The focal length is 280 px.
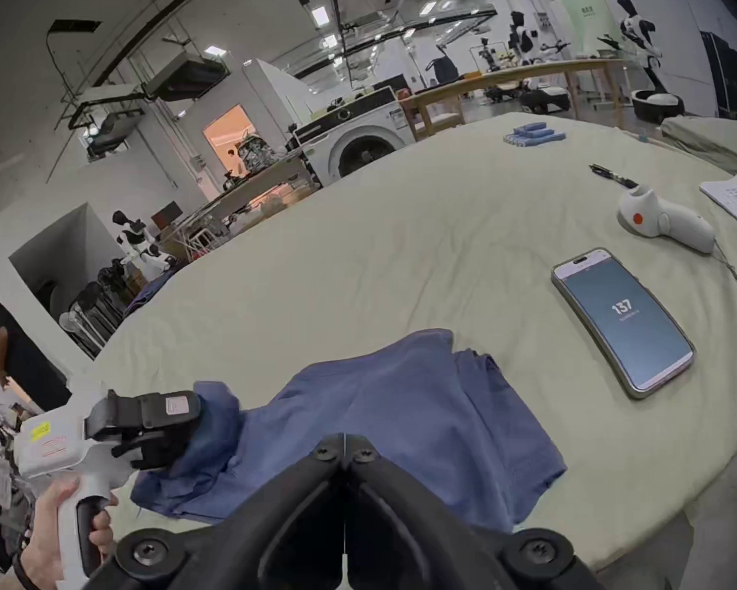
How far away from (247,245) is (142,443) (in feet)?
2.697

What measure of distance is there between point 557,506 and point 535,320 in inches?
6.19

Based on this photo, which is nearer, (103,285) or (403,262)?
(403,262)

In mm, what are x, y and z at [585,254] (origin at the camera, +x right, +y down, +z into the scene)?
(231, -47, 243)

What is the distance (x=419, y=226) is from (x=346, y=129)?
1.257 metres

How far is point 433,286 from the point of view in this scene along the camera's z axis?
32.5 centimetres

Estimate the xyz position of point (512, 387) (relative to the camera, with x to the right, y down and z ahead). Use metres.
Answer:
(0.112, 0.069, 0.193)

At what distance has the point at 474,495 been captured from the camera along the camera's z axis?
0.432ft

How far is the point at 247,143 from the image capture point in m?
1.642

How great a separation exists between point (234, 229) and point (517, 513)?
2.411m

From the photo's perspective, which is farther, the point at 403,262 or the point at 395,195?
the point at 395,195

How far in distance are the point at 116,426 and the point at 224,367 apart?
0.211 m

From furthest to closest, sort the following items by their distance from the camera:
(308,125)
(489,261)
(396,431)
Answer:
(308,125), (489,261), (396,431)

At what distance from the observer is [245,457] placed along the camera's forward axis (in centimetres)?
22.8

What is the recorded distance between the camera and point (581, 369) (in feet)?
0.568

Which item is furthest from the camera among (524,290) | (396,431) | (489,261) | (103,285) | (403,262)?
(103,285)

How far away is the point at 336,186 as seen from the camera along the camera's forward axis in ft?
3.261

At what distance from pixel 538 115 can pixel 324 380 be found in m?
1.105

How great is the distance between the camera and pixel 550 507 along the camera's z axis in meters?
0.116

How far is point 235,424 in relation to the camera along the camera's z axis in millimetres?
250

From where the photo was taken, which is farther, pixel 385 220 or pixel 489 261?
pixel 385 220

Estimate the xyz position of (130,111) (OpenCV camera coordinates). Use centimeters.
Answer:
(-482.3, -401.2, 362.9)

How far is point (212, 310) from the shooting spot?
1.901ft
